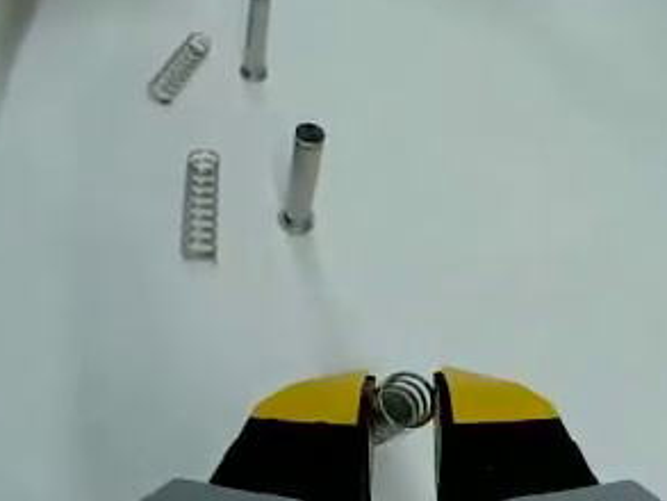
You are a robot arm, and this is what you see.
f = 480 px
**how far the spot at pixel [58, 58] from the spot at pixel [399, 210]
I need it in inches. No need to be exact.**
9 inches.

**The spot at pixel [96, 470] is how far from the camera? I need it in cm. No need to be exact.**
15 centimetres.

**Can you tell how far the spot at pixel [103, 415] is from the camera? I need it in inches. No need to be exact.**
6 inches.

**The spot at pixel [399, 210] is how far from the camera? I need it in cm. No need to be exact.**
23 centimetres.

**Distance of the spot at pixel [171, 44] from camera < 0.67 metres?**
Yes.

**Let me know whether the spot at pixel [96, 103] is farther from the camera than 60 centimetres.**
No.

